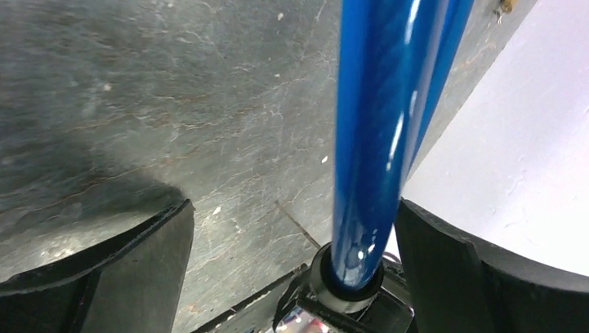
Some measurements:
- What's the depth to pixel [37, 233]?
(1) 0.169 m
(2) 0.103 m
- 2
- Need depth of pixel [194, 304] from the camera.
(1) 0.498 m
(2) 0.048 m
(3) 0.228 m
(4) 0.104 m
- 3
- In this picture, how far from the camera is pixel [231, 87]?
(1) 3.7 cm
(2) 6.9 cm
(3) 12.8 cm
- 3
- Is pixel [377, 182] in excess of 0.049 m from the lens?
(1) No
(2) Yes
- 2
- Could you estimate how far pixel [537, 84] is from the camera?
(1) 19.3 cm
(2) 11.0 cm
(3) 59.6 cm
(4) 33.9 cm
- 3
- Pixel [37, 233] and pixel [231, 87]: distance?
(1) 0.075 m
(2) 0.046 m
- 1
